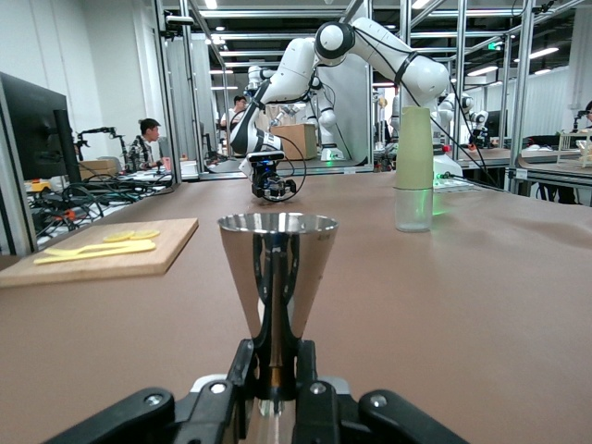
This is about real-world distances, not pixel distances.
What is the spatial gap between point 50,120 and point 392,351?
57.70 inches

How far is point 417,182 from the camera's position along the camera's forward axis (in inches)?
26.38

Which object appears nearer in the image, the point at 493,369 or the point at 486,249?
the point at 493,369

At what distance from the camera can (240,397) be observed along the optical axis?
124 mm

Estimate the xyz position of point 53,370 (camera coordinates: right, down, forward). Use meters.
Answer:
(-0.212, 0.124, 0.306)

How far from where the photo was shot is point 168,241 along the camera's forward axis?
25.38 inches

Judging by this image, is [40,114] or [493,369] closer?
[493,369]

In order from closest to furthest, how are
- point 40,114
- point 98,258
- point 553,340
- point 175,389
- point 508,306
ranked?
1. point 175,389
2. point 553,340
3. point 508,306
4. point 98,258
5. point 40,114

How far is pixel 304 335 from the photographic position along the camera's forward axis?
34.4cm

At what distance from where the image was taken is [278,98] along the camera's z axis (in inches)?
44.63

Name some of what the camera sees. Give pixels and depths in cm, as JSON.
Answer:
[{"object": "jigger", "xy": [277, 254], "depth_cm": 12.4}]

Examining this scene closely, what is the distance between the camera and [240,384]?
4.92 inches

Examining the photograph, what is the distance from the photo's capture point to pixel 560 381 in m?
0.26

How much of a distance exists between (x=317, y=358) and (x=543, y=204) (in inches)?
32.92

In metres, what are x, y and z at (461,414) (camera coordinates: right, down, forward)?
(0.107, 0.124, 0.234)

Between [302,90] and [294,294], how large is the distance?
111.1 centimetres

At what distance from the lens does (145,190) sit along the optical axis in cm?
158.2

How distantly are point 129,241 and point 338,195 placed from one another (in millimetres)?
730
